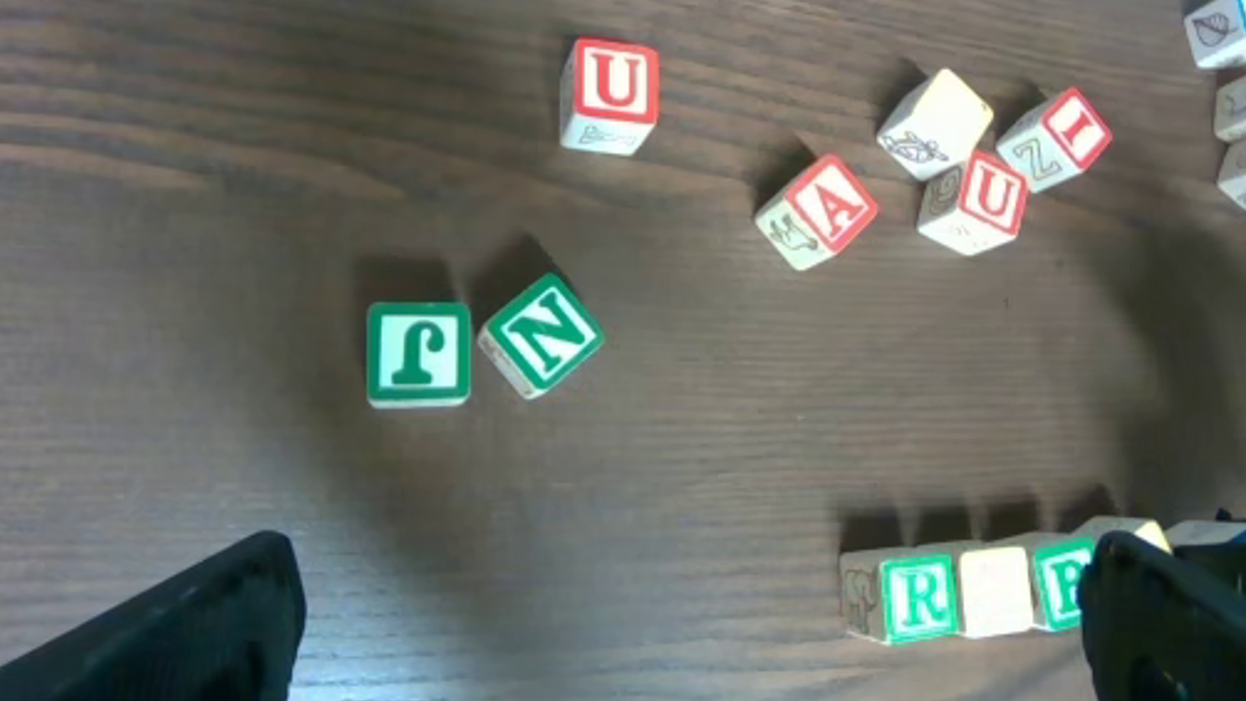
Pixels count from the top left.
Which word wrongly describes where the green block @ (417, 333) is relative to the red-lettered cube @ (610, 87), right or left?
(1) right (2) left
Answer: 1
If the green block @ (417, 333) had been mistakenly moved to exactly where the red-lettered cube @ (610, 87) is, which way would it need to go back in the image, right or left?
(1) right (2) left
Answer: 2
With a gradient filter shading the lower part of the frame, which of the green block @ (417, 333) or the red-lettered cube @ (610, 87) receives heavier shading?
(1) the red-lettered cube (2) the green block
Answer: 2
